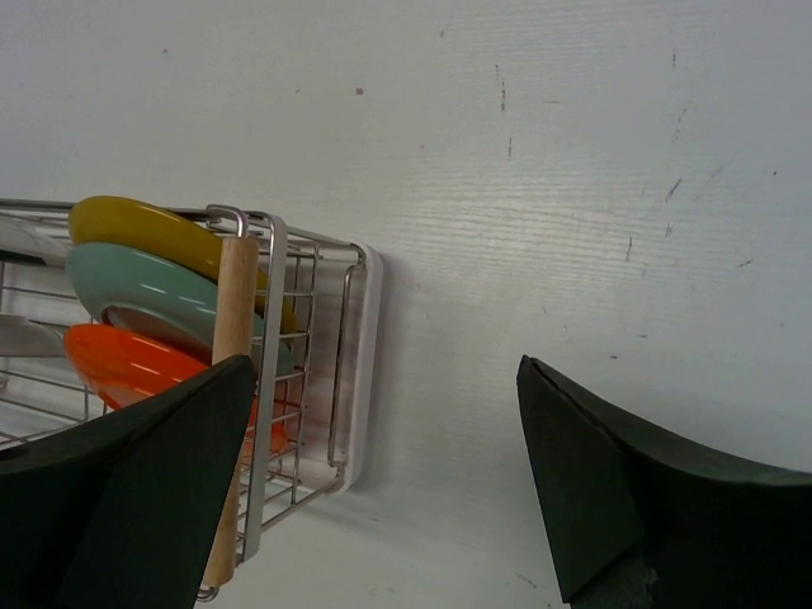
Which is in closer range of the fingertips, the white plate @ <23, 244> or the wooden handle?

wooden handle

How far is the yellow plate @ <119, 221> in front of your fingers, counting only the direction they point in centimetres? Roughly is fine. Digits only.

12

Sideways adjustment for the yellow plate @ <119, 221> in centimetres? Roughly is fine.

left: 14

